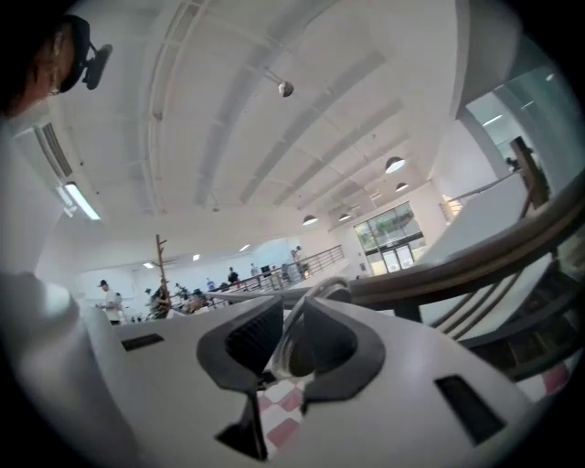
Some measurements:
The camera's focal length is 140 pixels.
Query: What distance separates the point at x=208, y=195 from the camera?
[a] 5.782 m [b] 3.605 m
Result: b
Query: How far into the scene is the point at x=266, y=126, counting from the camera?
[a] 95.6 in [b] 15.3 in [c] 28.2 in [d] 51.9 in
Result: a
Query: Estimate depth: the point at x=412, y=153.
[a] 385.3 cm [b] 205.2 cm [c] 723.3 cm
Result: a
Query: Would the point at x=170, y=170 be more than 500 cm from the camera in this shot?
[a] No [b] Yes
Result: a
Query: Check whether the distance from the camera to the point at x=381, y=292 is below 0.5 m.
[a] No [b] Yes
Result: b
